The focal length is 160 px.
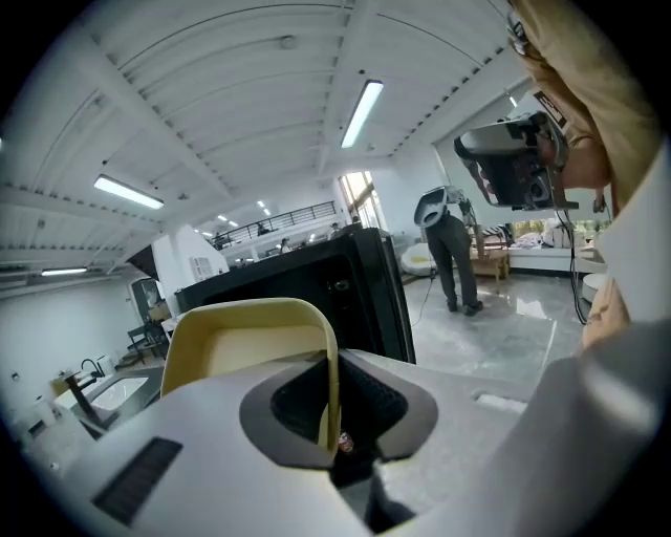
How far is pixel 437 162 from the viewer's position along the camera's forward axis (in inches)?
98.55

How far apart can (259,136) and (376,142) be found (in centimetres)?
227.9

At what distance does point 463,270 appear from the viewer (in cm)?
148.6

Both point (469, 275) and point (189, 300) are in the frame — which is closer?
point (189, 300)

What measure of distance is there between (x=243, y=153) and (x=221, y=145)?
1.316 ft

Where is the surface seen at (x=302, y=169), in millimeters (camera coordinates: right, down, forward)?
(-734, -2145, 3023)

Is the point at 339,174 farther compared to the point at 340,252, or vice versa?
the point at 339,174

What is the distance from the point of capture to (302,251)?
31.1 cm

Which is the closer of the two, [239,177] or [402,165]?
[239,177]

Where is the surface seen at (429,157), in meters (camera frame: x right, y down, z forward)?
(1.916, -2.333, 2.632)

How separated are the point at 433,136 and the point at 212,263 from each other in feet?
23.485

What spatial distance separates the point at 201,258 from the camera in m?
4.066

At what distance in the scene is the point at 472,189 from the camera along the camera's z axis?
2.240 meters

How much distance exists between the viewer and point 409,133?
2.539 m

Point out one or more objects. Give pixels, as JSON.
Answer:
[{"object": "fridge", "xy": [315, 278]}, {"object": "container", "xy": [246, 336]}]

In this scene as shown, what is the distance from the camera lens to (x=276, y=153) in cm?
223.9

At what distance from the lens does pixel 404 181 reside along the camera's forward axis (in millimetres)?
3484

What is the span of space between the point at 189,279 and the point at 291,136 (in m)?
3.452
